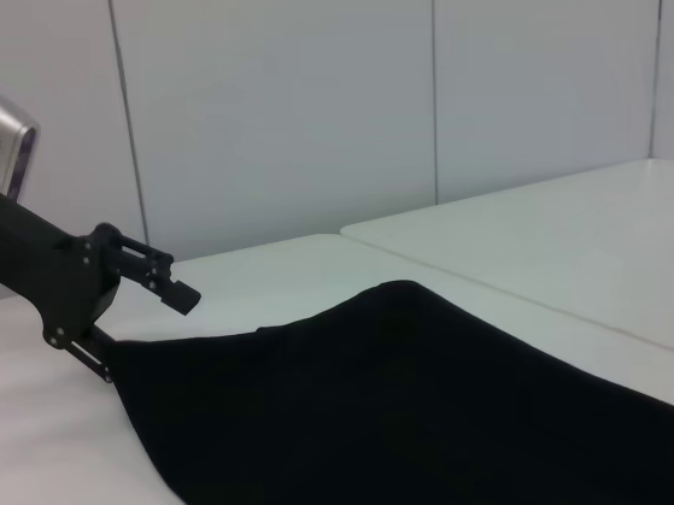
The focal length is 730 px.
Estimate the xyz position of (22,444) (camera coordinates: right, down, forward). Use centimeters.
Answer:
(-18.7, 11.4, 44.2)

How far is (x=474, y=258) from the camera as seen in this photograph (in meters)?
0.737

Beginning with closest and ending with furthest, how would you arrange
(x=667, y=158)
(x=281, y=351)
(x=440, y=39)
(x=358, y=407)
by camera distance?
(x=358, y=407)
(x=281, y=351)
(x=440, y=39)
(x=667, y=158)

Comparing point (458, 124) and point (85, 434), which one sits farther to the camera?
point (458, 124)

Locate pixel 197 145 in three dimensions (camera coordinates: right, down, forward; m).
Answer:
(-0.162, -0.125, 0.850)

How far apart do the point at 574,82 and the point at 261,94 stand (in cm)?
48.2

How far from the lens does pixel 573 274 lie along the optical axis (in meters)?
0.667

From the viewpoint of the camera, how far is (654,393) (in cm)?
43.9

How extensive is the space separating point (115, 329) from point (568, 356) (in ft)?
1.190

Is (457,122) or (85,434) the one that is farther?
(457,122)

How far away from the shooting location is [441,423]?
41.9 cm

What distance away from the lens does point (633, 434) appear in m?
0.394

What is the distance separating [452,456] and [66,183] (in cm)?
56.7

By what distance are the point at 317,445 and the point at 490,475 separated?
0.312 ft

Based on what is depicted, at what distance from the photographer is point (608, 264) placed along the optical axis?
687mm

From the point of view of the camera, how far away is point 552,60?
104.0 cm

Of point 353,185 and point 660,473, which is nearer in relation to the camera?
point 660,473

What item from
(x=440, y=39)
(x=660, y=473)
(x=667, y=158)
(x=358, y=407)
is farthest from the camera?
(x=667, y=158)

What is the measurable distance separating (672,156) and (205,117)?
0.723 m

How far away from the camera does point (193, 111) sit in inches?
33.01

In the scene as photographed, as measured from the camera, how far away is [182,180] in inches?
33.56

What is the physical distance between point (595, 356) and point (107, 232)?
0.335m

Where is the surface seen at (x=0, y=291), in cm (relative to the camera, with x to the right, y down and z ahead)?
(-34.9, 4.0, 76.9)
